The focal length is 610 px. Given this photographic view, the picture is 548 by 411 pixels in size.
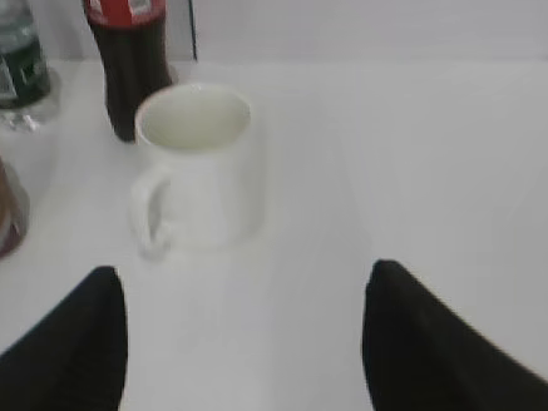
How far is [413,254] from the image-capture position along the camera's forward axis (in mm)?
420

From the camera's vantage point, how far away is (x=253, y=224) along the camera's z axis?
17.13 inches

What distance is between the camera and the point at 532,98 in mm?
545

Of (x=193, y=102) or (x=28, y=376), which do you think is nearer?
(x=28, y=376)

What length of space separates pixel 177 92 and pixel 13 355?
0.360m

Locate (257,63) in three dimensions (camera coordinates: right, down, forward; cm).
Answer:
(-1.6, -13.9, 59.6)

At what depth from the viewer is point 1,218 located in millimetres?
401

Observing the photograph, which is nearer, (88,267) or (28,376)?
(28,376)

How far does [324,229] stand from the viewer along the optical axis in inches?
17.16

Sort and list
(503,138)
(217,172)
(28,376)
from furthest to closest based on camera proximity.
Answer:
(503,138)
(217,172)
(28,376)

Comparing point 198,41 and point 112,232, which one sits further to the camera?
point 198,41

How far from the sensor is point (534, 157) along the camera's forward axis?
0.489 meters

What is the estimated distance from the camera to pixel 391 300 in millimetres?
104

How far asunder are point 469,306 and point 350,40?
1.000 feet

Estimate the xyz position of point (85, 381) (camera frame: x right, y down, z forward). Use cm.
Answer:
(-2.8, 2.6, 9.3)

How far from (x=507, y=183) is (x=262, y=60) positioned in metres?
0.264

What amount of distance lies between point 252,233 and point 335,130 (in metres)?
0.134

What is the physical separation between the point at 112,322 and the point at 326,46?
1.732ft

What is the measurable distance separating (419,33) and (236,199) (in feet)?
0.959

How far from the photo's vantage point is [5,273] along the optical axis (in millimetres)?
410

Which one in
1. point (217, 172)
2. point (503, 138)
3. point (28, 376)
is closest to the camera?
point (28, 376)

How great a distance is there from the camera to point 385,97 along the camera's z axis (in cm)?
55.0

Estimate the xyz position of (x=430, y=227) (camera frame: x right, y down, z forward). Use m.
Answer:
(0.110, 0.015, 0.437)
